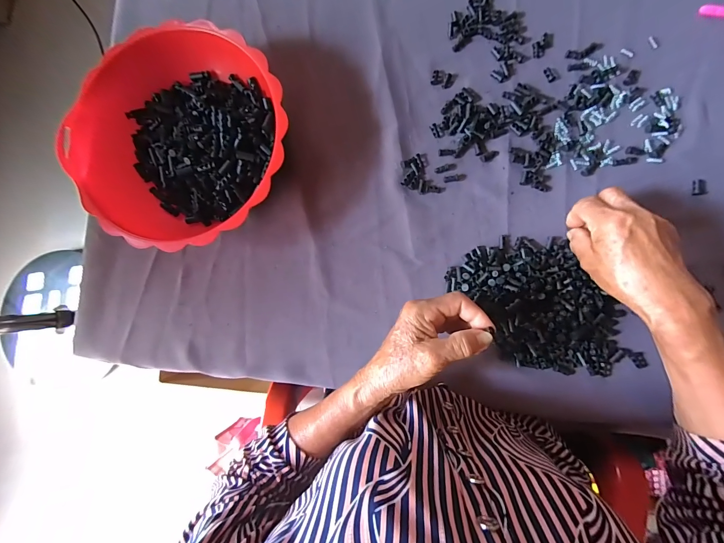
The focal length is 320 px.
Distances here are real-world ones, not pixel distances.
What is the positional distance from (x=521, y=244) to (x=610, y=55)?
24.0 cm

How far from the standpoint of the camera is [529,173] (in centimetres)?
36.6

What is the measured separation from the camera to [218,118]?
1.137 feet

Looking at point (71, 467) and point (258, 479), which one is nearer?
point (258, 479)

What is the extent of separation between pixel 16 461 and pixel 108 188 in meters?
1.339

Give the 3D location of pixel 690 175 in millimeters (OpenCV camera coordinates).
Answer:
(361, -106, 355)

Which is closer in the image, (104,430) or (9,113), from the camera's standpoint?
(9,113)

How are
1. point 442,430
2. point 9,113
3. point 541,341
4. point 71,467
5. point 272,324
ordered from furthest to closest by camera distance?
point 71,467
point 9,113
point 272,324
point 541,341
point 442,430

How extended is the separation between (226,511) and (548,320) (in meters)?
0.353

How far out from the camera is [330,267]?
38.7 centimetres

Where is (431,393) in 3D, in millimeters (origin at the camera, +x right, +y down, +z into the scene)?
(75, 131, 347)

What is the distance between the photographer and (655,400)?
1.101 feet

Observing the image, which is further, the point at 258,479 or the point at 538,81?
the point at 538,81

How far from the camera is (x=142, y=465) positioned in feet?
5.412

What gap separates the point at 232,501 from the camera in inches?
11.04

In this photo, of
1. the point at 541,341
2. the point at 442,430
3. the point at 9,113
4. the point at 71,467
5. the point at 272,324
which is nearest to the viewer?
the point at 442,430

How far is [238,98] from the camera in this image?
1.206 ft

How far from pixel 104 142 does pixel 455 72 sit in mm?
417

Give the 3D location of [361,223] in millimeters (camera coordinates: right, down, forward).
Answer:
(-1, -57, 388)

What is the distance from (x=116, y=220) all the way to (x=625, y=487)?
0.642 metres

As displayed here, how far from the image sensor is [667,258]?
0.268m

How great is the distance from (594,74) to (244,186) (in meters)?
0.415

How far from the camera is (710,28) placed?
1.174 feet
